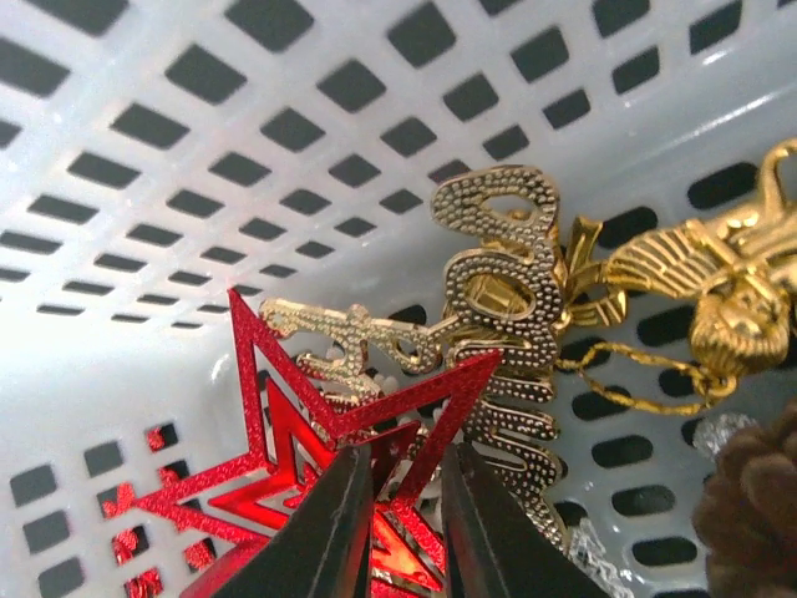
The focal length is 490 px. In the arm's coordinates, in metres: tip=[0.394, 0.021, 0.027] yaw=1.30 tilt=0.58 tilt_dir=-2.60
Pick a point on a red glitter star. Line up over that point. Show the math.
Red glitter star: pixel (300, 430)
Going straight down, the gripper lands at: (407, 470)
Error right in the image: about -0.022 m
Error up in the image: about 0.006 m
Image right, in the arm's axes = (cos(yaw), sin(yaw)) = (cos(1.30), sin(1.30)) = (0.267, 0.964)
Image up, in the arm's axes = (-sin(yaw), cos(yaw)) = (-0.964, 0.267)
Move = error right * image right + error up * image up = -0.022 * (0.267, 0.964) + 0.006 * (-0.964, 0.267) = (-0.012, -0.020) m
Target = tip + move = (0.394, 0.021) + (-0.012, -0.020) = (0.382, 0.001) m
Distance to move = sqrt((-0.012)^2 + (-0.020)^2) = 0.023 m
Lined up before moving (within 0.02 m)? 0.023 >= 0.02, so no
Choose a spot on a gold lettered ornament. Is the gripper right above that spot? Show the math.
Gold lettered ornament: pixel (498, 313)
Going straight down, the gripper lands at: (407, 470)
Error right in the image: about 0.017 m
Error up in the image: about 0.031 m
Image right, in the arm's axes = (cos(yaw), sin(yaw)) = (cos(1.30), sin(1.30)) = (0.267, 0.964)
Image up, in the arm's axes = (-sin(yaw), cos(yaw)) = (-0.964, 0.267)
Move = error right * image right + error up * image up = 0.017 * (0.267, 0.964) + 0.031 * (-0.964, 0.267) = (-0.025, 0.025) m
Target = tip + move = (0.394, 0.021) + (-0.025, 0.025) = (0.369, 0.046) m
Distance to move = sqrt((-0.025)^2 + 0.025^2) = 0.035 m
Lined up (within 0.02 m)? 0.035 >= 0.02, so no
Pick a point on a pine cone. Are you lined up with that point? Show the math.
Pine cone: pixel (754, 500)
Going straight down, the gripper lands at: (407, 470)
Error right in the image: about 0.053 m
Error up in the image: about 0.012 m, after correcting for the viewing angle (in raw pixels, the point is below the landing spot)
Image right, in the arm's axes = (cos(yaw), sin(yaw)) = (cos(1.30), sin(1.30)) = (0.267, 0.964)
Image up, in the arm's axes = (-sin(yaw), cos(yaw)) = (-0.964, 0.267)
Move = error right * image right + error up * image up = 0.053 * (0.267, 0.964) + 0.012 * (-0.964, 0.267) = (0.003, 0.054) m
Target = tip + move = (0.394, 0.021) + (0.003, 0.054) = (0.397, 0.075) m
Distance to move = sqrt(0.003^2 + 0.054^2) = 0.054 m
Lined up (within 0.02 m)? 0.054 >= 0.02, so no
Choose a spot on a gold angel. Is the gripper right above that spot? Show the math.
Gold angel: pixel (716, 287)
Going straight down, the gripper lands at: (407, 470)
Error right in the image: about 0.051 m
Error up in the image: about 0.036 m
Image right, in the arm's axes = (cos(yaw), sin(yaw)) = (cos(1.30), sin(1.30)) = (0.267, 0.964)
Image up, in the arm's axes = (-sin(yaw), cos(yaw)) = (-0.964, 0.267)
Move = error right * image right + error up * image up = 0.051 * (0.267, 0.964) + 0.036 * (-0.964, 0.267) = (-0.021, 0.059) m
Target = tip + move = (0.394, 0.021) + (-0.021, 0.059) = (0.373, 0.080) m
Distance to move = sqrt((-0.021)^2 + 0.059^2) = 0.063 m
Lined up (within 0.02 m)? 0.063 >= 0.02, so no
